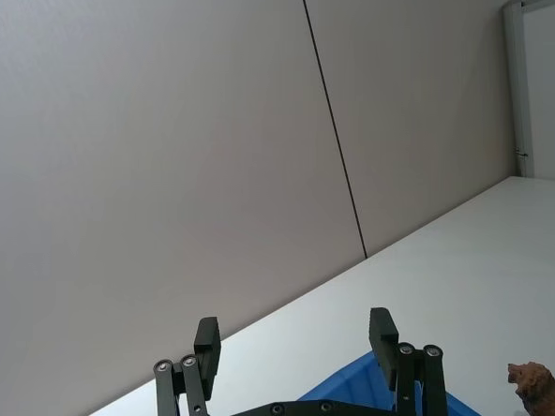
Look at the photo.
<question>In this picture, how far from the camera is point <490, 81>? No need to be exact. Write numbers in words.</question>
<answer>seventy-two centimetres</answer>
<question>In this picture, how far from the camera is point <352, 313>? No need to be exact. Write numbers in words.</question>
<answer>fifty-three centimetres</answer>
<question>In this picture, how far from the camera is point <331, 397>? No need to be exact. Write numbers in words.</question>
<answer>thirty-three centimetres</answer>
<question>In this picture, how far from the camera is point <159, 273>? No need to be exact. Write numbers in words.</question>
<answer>fifty centimetres</answer>
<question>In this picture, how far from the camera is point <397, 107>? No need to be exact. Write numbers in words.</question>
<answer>sixty-four centimetres</answer>
